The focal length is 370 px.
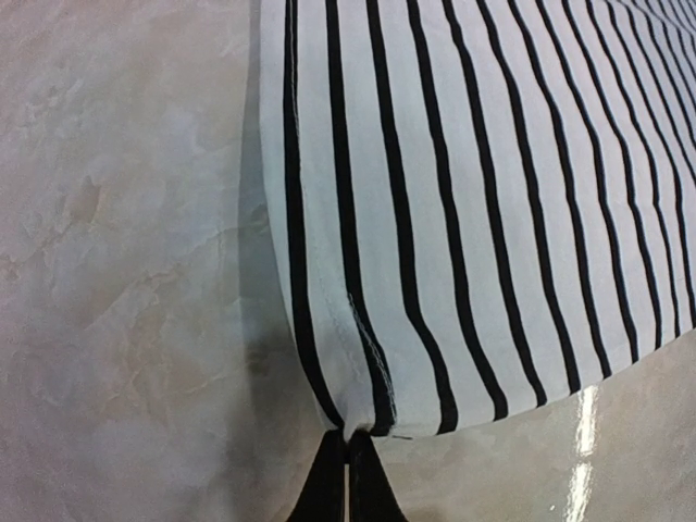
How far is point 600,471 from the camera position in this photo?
0.380 ft

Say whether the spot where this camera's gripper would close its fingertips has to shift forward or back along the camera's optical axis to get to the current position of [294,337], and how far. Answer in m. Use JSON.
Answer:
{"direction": "forward", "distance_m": 0.030}

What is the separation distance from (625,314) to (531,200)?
67 mm

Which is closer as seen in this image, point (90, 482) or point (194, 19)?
point (90, 482)

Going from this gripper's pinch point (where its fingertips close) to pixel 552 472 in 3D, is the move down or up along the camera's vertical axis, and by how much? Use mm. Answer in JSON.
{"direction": "down", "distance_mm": 35}

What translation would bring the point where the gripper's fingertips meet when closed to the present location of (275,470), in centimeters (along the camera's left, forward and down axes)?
(2.5, 2.2, 2.4)

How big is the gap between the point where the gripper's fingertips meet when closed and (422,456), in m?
0.041

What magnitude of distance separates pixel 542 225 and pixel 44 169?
0.216 metres

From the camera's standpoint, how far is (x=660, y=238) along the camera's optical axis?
129mm

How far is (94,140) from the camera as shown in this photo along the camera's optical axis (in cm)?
13.1

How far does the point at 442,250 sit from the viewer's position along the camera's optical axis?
127mm

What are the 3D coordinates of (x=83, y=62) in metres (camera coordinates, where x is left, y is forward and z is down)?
(0.132, 0.137, -0.097)

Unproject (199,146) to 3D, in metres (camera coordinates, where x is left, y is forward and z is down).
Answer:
(0.056, 0.132, -0.042)

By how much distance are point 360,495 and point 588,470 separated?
0.123 metres

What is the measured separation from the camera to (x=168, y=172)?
0.130 metres

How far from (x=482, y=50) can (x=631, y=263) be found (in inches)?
4.47

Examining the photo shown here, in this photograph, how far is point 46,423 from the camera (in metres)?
0.112

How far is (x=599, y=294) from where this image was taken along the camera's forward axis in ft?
0.414

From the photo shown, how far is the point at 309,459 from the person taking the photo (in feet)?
0.380

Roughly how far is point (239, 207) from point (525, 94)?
12.6 centimetres

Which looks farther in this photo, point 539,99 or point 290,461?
point 539,99

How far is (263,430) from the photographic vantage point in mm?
117

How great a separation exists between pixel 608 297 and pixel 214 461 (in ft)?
0.547

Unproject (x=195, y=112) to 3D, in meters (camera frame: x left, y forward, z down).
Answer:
(0.060, 0.134, -0.057)
